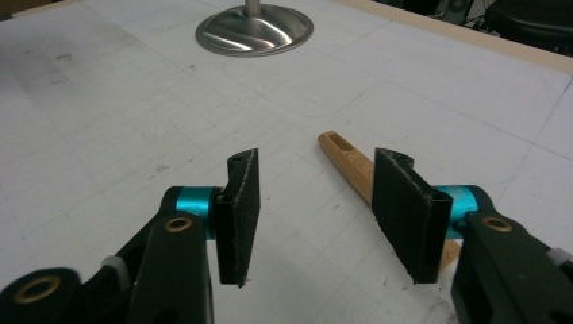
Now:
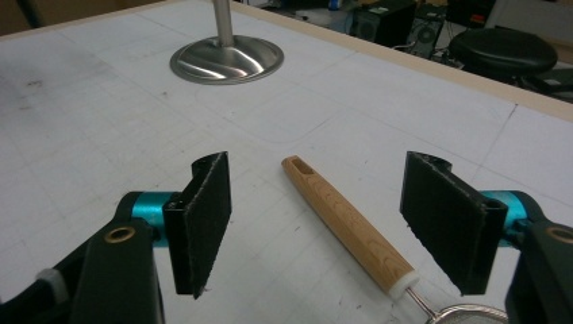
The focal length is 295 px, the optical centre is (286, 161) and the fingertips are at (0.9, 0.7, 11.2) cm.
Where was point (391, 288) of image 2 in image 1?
[441, 270]
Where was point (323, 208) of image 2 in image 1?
[364, 186]
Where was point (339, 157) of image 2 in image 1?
[378, 132]
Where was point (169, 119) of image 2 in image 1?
[198, 93]
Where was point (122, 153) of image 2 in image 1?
[153, 127]
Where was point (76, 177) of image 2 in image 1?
[110, 151]
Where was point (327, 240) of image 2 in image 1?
[369, 219]
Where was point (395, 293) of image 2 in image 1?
[444, 276]
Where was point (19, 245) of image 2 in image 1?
[63, 216]
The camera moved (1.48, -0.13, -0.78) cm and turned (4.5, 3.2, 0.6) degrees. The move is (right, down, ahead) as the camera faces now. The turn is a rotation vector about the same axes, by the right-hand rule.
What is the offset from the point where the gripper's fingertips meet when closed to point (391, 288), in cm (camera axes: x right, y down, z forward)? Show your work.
Same point in image 1: (441, 270)
Lens distortion: small
Without the rotation = (441, 270) rotated by (-4.5, -3.2, -0.6) degrees = (426, 292)
Parallax in x = 426 - 391 = 35 px
Pixels from centre = 426 - 286 = 140 px
Depth = (focal length * move right - pixels from centre * move ahead) / parallax = (295 * 1.48 - 140 * (-0.78)) / 35 = (436.6 - (-109.2)) / 35 = 545.8 / 35 = 15.6 cm
Right of the camera = (x - centre x) * depth / focal length = (391 - 286) * 15.6 / 295 = 5.6 cm
Down from the camera = (y - centre y) * depth / focal length = (288 - 161) * 15.6 / 295 = 6.7 cm
From the fingertips = (right, down, depth) - fingertips = (5.6, 6.7, 15.6) - (0.9, 0.7, 11.2) = (4.7, 6.0, 4.4) cm
Between the fingers? no
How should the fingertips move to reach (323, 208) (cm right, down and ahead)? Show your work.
Same point in image 1: (364, 186)
Lens distortion: small
Without the rotation = (364, 186) rotated by (-4.5, -3.2, -0.6) degrees = (348, 208)
Parallax in x = 348 - 323 = 25 px
Pixels from centre = 348 - 286 = 62 px
Depth = (focal length * move right - pixels from centre * move ahead) / parallax = (295 * 1.48 - 62 * (-0.78)) / 25 = (436.6 - (-48.36)) / 25 = 484.96 / 25 = 19.4 cm
Right of the camera = (x - centre x) * depth / focal length = (323 - 286) * 19.4 / 295 = 2.4 cm
Down from the camera = (y - centre y) * depth / focal length = (208 - 161) * 19.4 / 295 = 3.1 cm
From the fingertips = (right, down, depth) - fingertips = (2.4, 3.1, 19.4) - (0.9, 0.7, 11.2) = (1.5, 2.4, 8.2) cm
Between the fingers? no
